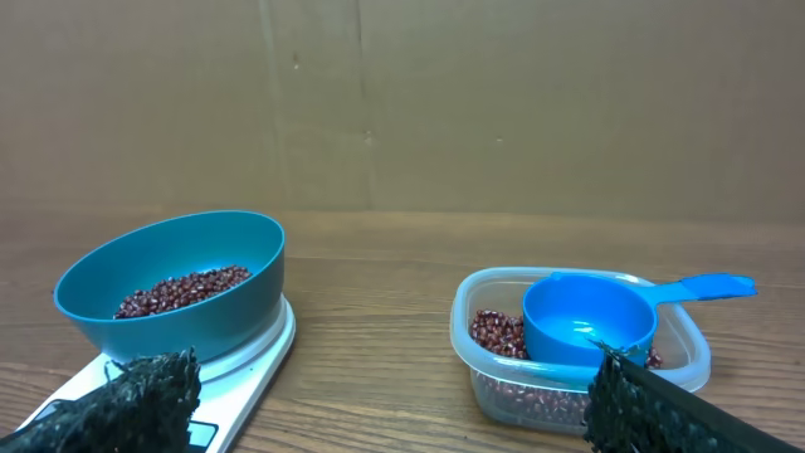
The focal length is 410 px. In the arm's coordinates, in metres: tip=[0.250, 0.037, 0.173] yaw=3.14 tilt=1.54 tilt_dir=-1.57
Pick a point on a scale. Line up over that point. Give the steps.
Scale: at (235, 375)
Spot straight below the gripper: below the image
Error right in the image ≈ -0.134 m
Error up in the image ≈ 0.160 m
Image right, in the arm's axes = (cos(yaw), sin(yaw)) = (cos(3.14), sin(3.14)) = (-1.000, 0.002)
Image up, in the arm's axes = (-sin(yaw), cos(yaw)) = (-0.002, -1.000)
Move = error right * image right + error up * image up = -0.134 * (-1.000, 0.002) + 0.160 * (-0.002, -1.000) = (0.134, -0.160) m
New position = tip + move = (0.250, 0.037) + (0.134, -0.160) = (0.384, -0.123) m
Length of the move = sqrt(0.134^2 + (-0.160)^2) = 0.209 m
Lined up before the move (within 0.02 m)? 0.209 >= 0.02, so no
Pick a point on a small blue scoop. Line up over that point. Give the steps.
Small blue scoop: at (582, 307)
Spot straight below the gripper: below the image
Error right in the image ≈ 0.140 m
Error up in the image ≈ 0.195 m
Image right, in the arm's axes = (cos(yaw), sin(yaw)) = (cos(3.14), sin(3.14)) = (-1.000, 0.002)
Image up, in the arm's axes = (-sin(yaw), cos(yaw)) = (-0.002, -1.000)
Move = error right * image right + error up * image up = 0.140 * (-1.000, 0.002) + 0.195 * (-0.002, -1.000) = (-0.140, -0.195) m
New position = tip + move = (0.250, 0.037) + (-0.140, -0.195) = (0.110, -0.158) m
Length of the move = sqrt((-0.140)^2 + (-0.195)^2) = 0.240 m
Lined up before the move (within 0.02 m)? 0.240 >= 0.02, so no
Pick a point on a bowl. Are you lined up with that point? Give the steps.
Bowl: at (196, 243)
Spot straight below the gripper: below the image
Error right in the image ≈ -0.208 m
Error up in the image ≈ 0.283 m
Image right, in the arm's axes = (cos(yaw), sin(yaw)) = (cos(3.14), sin(3.14)) = (-1.000, 0.002)
Image up, in the arm's axes = (-sin(yaw), cos(yaw)) = (-0.002, -1.000)
Move = error right * image right + error up * image up = -0.208 * (-1.000, 0.002) + 0.283 * (-0.002, -1.000) = (0.207, -0.283) m
New position = tip + move = (0.250, 0.037) + (0.207, -0.283) = (0.457, -0.246) m
Length of the move = sqrt(0.207^2 + (-0.283)^2) = 0.351 m
Lined up (within 0.02 m)? 0.351 >= 0.02, so no
